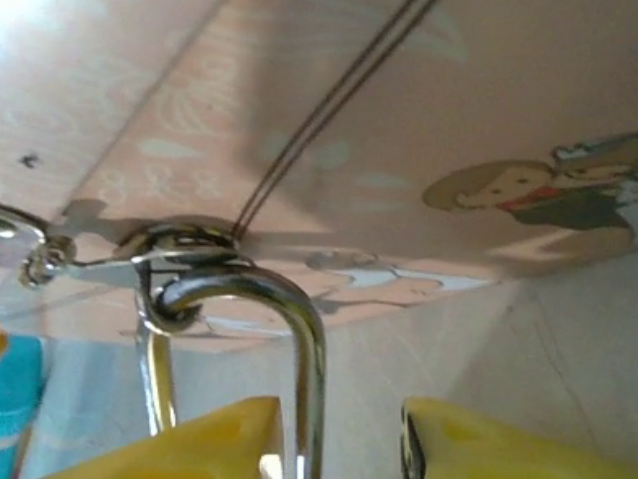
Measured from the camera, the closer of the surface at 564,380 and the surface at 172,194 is the surface at 172,194.
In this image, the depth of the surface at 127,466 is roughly 2.9 inches.
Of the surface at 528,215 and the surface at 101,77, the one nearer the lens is the surface at 101,77.
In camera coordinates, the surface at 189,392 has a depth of 8.5 inches.
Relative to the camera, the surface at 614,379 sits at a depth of 3.4 inches.
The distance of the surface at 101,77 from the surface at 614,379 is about 3.0 inches.
